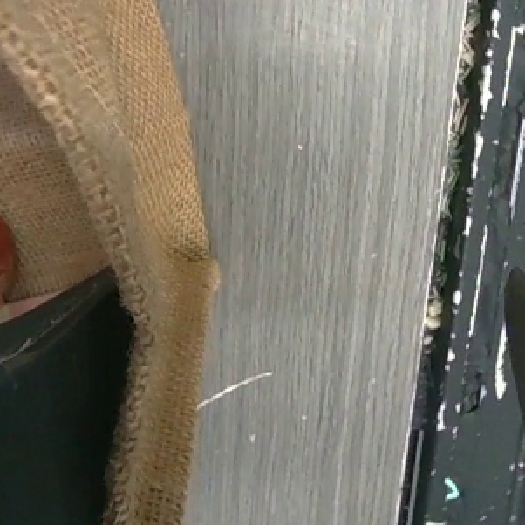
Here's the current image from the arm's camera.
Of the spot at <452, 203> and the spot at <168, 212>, the spot at <168, 212> is higher.
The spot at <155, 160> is 0.022 metres above the work surface.
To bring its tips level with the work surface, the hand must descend 0.114 metres.
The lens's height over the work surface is 0.253 metres.
